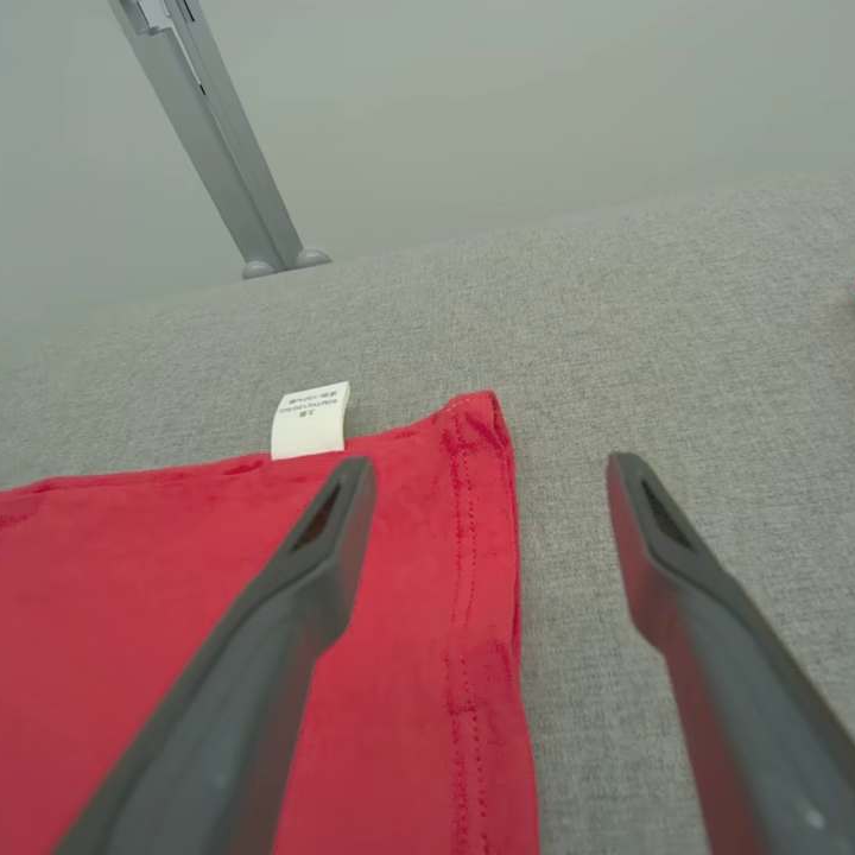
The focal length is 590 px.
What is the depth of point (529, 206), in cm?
61.9
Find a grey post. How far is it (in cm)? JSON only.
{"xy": [169, 37], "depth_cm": 51.2}
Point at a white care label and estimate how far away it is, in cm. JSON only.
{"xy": [311, 411], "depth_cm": 21.3}
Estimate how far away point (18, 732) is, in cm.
16.0
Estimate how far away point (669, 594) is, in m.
0.08
